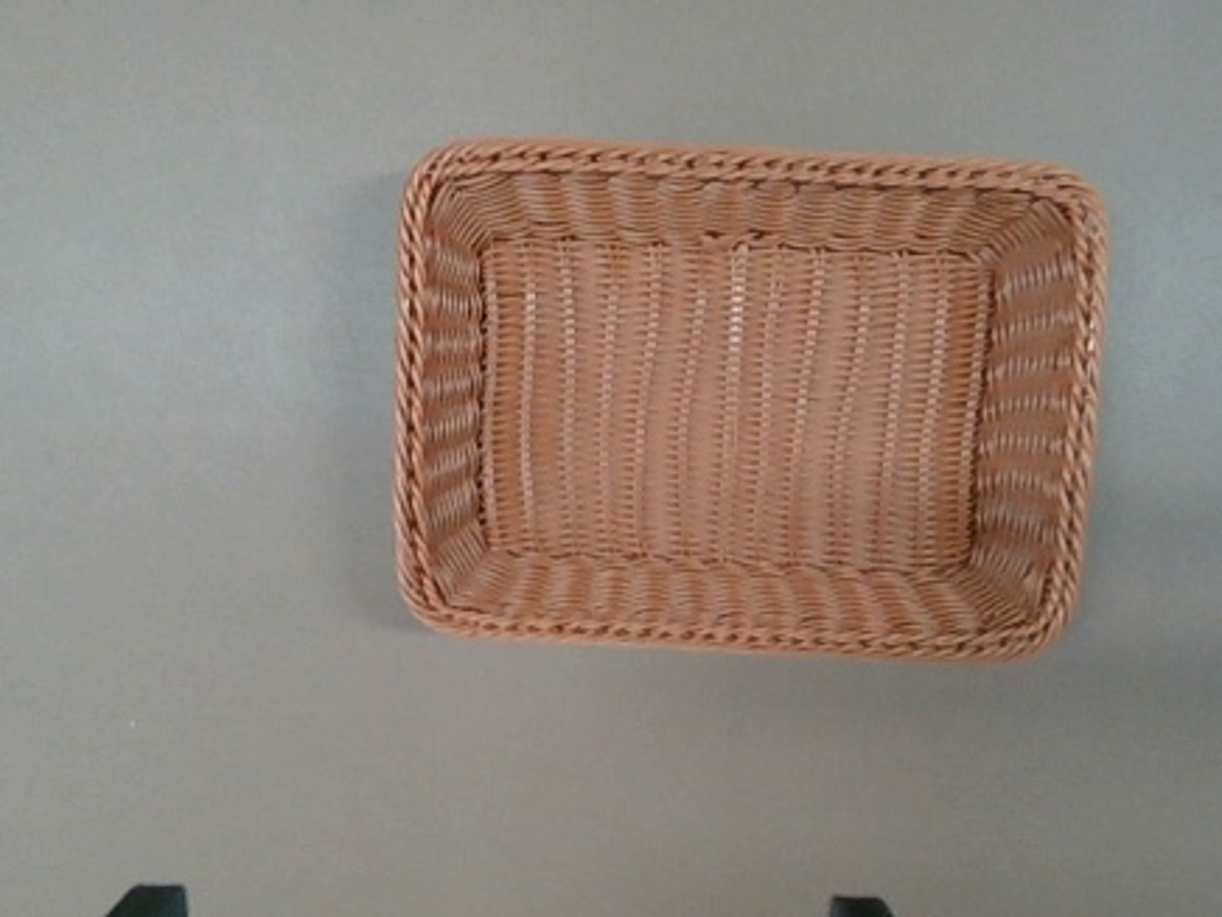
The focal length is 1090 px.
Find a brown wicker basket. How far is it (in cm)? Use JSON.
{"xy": [732, 399], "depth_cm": 59.4}
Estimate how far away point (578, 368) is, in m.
0.594
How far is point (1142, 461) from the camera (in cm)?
59.7
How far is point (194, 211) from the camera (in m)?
0.588
